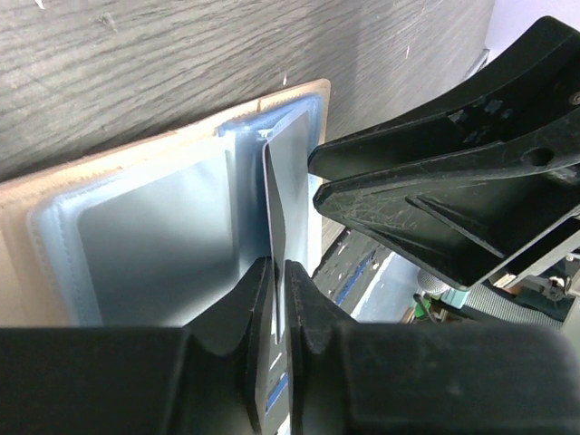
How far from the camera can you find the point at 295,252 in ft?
0.61

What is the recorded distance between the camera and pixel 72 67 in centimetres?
8.4

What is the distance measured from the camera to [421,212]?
6.34 inches

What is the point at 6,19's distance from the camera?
0.07 metres

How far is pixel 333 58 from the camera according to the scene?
184 mm

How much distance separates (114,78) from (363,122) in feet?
0.58

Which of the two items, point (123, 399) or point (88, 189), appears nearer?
point (123, 399)

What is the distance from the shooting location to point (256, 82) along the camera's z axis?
0.462 feet

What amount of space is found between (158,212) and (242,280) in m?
0.03

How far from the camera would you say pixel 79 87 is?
0.284ft

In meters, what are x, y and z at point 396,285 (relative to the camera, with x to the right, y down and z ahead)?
(0.146, 0.094, 0.538)

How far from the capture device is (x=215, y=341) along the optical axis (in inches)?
2.89

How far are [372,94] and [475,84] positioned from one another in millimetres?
78

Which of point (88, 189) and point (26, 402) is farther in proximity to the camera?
point (88, 189)

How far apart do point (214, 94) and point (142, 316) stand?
72mm

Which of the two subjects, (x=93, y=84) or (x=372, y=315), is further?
(x=372, y=315)

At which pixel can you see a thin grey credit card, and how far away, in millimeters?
(288, 182), 167 millimeters

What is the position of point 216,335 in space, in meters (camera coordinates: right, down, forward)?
(-0.015, 0.023, 0.077)
